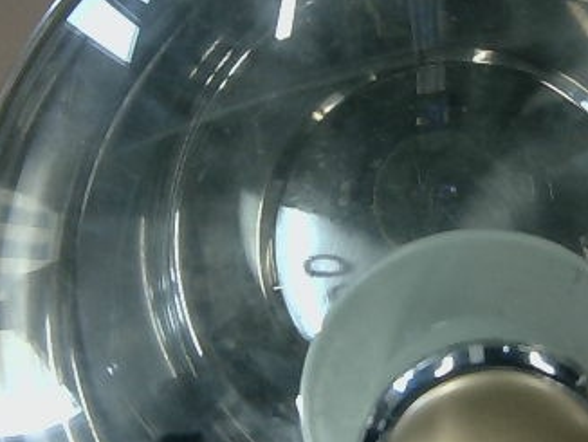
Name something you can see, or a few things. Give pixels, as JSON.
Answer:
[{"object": "lid", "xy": [406, 53]}]

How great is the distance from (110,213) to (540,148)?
5.30 inches

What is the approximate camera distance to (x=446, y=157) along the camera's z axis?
26.8 centimetres

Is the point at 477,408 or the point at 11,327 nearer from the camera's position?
the point at 477,408

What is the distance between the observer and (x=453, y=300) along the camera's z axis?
150 millimetres

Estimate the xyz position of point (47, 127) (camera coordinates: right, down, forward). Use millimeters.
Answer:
(-57, -22, 201)

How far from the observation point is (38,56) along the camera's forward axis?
19.3 centimetres

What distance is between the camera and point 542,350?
141 mm

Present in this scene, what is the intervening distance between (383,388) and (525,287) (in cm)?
3.1

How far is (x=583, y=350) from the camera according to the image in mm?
144

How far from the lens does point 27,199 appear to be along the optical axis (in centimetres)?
20.4

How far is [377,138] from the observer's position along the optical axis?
268mm

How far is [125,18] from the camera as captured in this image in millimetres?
199

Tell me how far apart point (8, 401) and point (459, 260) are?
116 mm

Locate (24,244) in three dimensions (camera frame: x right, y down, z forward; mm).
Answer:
(-63, 5, 207)
